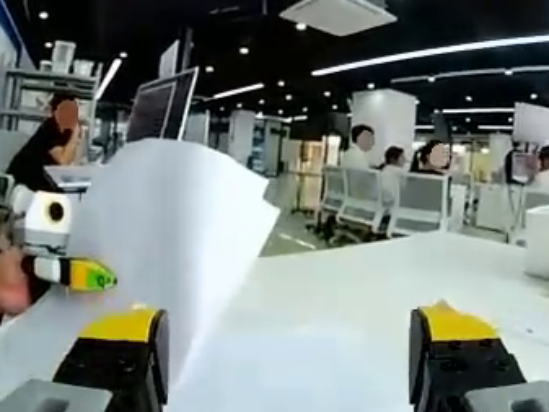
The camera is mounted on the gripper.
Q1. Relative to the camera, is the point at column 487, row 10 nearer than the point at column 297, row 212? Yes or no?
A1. yes

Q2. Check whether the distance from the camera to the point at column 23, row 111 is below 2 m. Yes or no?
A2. no

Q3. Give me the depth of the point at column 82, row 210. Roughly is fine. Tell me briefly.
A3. The depth is 0.4 m.

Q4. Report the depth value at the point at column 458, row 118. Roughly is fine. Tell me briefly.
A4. The point at column 458, row 118 sits about 5.2 m away.

